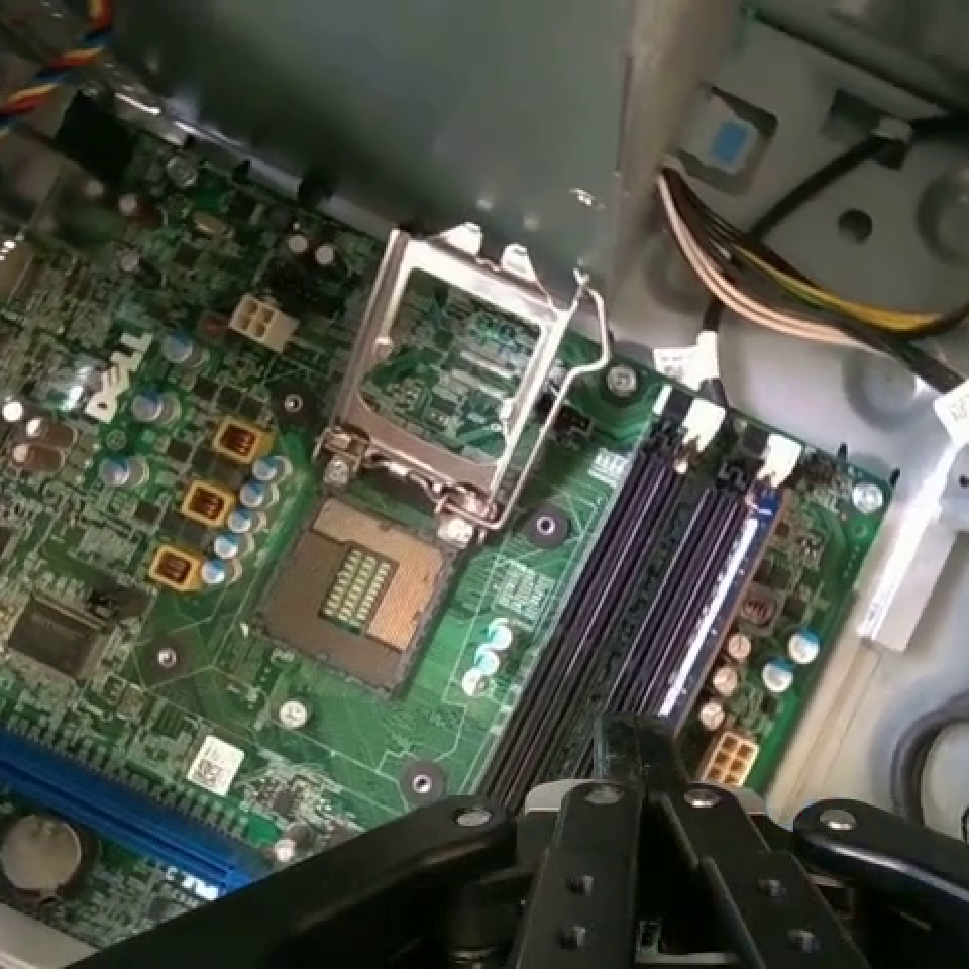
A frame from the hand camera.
Would you say the empty square processor socket at (366, 584) is wider than 20 millimeters?
[1] No
[2] Yes
Answer: [2] Yes
Camera distance of the ram at (723, 584)?
[1] 659 millimeters
[2] 1197 millimeters
[3] 200 millimeters
[4] 363 millimeters
Answer: [3] 200 millimeters
